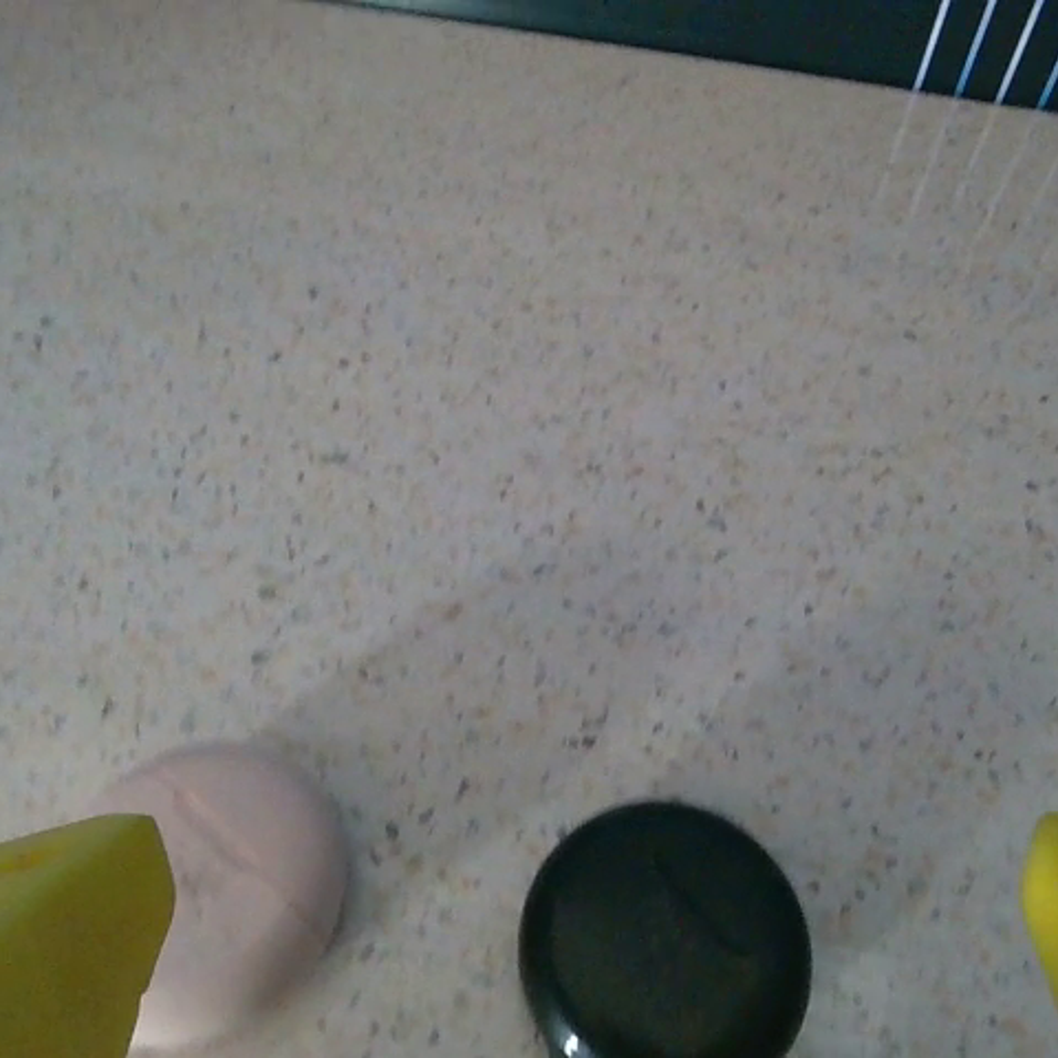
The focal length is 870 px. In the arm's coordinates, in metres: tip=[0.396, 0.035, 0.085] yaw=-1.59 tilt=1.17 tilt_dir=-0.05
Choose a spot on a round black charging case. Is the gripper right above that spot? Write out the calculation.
Round black charging case: pixel (666, 937)
Where the gripper would land: (569, 988)
Gap right in the image ≈ 0.016 m
Gap up in the image ≈ 0.007 m
Image right, in the arm's axes = (cos(yaw), sin(yaw)) = (cos(-1.59), sin(-1.59)) = (-0.019, -1.000)
Image up, in the arm's axes = (-sin(yaw), cos(yaw)) = (1.000, -0.019)
Move = gap right × image right + gap up × image up = 0.016 × (-0.019, -1.000) + 0.007 × (1.000, -0.019) = (0.007, -0.016) m
Goal = tip + move = (0.396, 0.035) + (0.007, -0.016) = (0.403, 0.019) m
Distance to move = √(0.007² + (-0.016)²) = 0.017 m
Lined up (within 0.02 m)? 0.017 < 0.02, so yes
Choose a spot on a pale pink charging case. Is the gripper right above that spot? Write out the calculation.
Pale pink charging case: pixel (236, 871)
Where the gripper would land: (569, 988)
Gap right in the image ≈ -0.055 m
Gap up in the image ≈ 0.017 m
Image right, in the arm's axes = (cos(yaw), sin(yaw)) = (cos(-1.59), sin(-1.59)) = (-0.019, -1.000)
Image up, in the arm's axes = (-sin(yaw), cos(yaw)) = (1.000, -0.019)
Move = gap right × image right + gap up × image up = -0.055 × (-0.019, -1.000) + 0.017 × (1.000, -0.019) = (0.018, 0.055) m
Goal = tip + move = (0.396, 0.035) + (0.018, 0.055) = (0.414, 0.090) m
Distance to move = √(0.018² + 0.055²) = 0.058 m
Lined up (within 0.02 m)? 0.058 ≥ 0.02, so no
